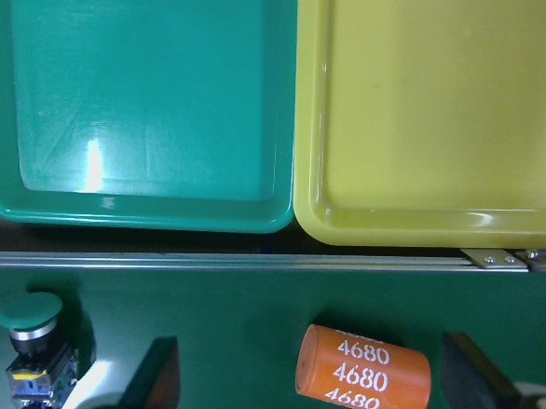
**Question:** A point further along the ray from the plain orange cylinder at <348, 370> past the green button at <27, 311> lies on which side of the green button at <27, 311>, right or left?
**Answer:** left

**Question:** Counting the plain orange cylinder at <348, 370> and the green button at <27, 311>, how many lie further left in the image than the green button at <27, 311>: one or none?
**Answer:** none

